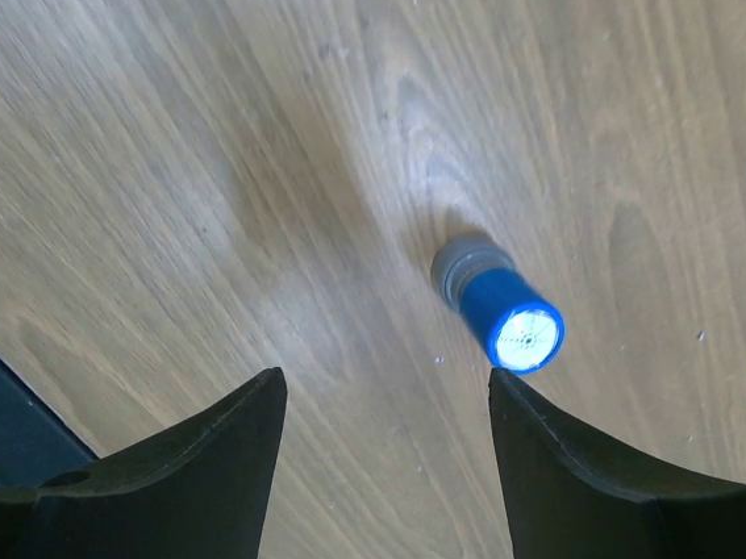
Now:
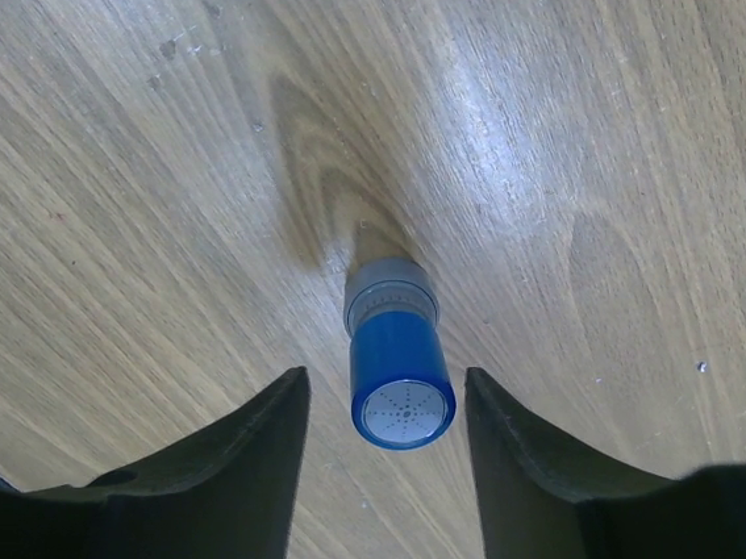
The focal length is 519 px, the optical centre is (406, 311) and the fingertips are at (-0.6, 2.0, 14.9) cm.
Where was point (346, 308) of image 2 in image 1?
[442, 274]
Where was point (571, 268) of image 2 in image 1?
[610, 249]
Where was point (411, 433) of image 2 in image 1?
[528, 358]
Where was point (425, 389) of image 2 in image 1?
[544, 319]
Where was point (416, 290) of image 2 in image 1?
[500, 257]
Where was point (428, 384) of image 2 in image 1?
[546, 315]
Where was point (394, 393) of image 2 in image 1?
[521, 323]
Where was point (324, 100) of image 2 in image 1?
[439, 100]
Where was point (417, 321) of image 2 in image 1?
[513, 274]
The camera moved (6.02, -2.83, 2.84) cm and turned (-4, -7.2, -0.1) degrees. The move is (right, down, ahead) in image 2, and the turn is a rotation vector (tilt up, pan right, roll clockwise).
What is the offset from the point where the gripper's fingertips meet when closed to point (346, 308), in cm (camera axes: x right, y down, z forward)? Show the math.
In image 1: (442, 274)
Lens distortion: small
With the camera's turn undone = (442, 274) rotated by (4, 7.2, 0.1) degrees = (509, 236)
Disparity in x = 509 − 346 = 163 px
Pixels from centre = 509 − 406 = 103 px
Depth = (focal length × move right − pixels from centre × move ahead) ÷ disparity = (519 × 6.02 − 103 × 2.84) ÷ 163 = (3124.38 − 292.52) ÷ 163 = 2831.86 ÷ 163 = 17.4 cm
Right of the camera = (x − centre x) × depth ÷ focal length = (346 − 406) × 17.4 ÷ 519 = -2.0 cm
Down from the camera = (y − centre y) × depth ÷ focal length = (308 − 311) × 17.4 ÷ 519 = -0.1 cm
Offset = (right, down, depth) − fingertips = (-2.0, -0.1, 17.4) − (-0.6, 2.0, 14.9) = (-1.4, -2.1, 2.5) cm
If I closed now, would that point be between the fingertips? no
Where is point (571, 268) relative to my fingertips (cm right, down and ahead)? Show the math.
In image 1: (610, 249)
Lens distortion: small
With the camera's turn undone = (610, 249) rotated by (4, 7.2, 0.1) degrees = (693, 207)
Disparity in x = 693 − 571 = 122 px
Pixels from centre = 693 − 406 = 287 px
Depth = (focal length × move right − pixels from centre × move ahead) ÷ disparity = (519 × 6.02 − 287 × 2.84) ÷ 122 = (3124.38 − 815.08) ÷ 122 = 2309.3 ÷ 122 = 18.9 cm
Right of the camera = (x − centre x) × depth ÷ focal length = (571 − 406) × 18.9 ÷ 519 = 6.0 cm
Down from the camera = (y − centre y) × depth ÷ focal length = (268 − 311) × 18.9 ÷ 519 = -1.6 cm
Offset = (right, down, depth) − fingertips = (6.0, -1.6, 18.9) − (-0.6, 2.0, 14.9) = (6.6, -3.6, 4.0) cm
If I closed now, would that point be between the fingertips? no
